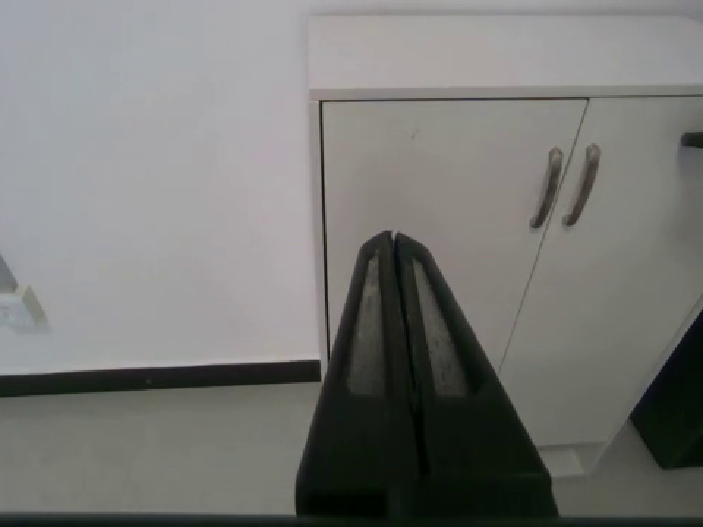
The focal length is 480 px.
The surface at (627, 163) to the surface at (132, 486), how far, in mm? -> 915 mm
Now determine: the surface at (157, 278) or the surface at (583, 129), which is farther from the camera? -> the surface at (157, 278)
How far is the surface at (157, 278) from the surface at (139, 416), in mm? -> 323 mm
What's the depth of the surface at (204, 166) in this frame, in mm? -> 696 mm
